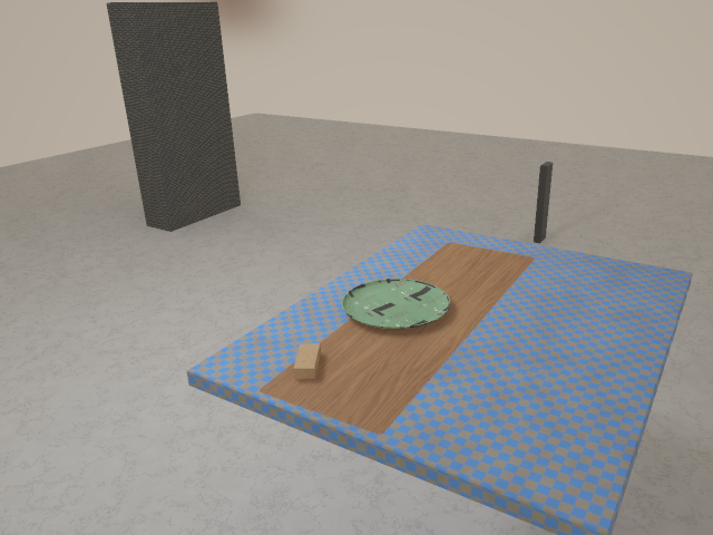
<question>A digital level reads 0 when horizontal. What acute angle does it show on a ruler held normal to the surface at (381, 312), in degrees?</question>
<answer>approx. 90°</answer>
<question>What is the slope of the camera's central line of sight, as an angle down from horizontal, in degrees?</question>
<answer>approx. 23°</answer>
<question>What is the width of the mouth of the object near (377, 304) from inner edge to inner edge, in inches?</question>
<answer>approx. 7.6 inches</answer>
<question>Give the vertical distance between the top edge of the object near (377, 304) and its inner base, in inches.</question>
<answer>approx. 0.4 inches</answer>
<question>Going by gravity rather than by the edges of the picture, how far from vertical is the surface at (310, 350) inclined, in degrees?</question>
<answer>approx. 90°</answer>
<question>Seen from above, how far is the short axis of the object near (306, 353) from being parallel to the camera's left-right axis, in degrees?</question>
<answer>approx. 5°</answer>
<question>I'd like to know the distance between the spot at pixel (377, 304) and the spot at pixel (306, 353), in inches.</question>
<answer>approx. 8.6 inches</answer>
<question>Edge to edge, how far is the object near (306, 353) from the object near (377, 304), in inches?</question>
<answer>approx. 3.9 inches</answer>
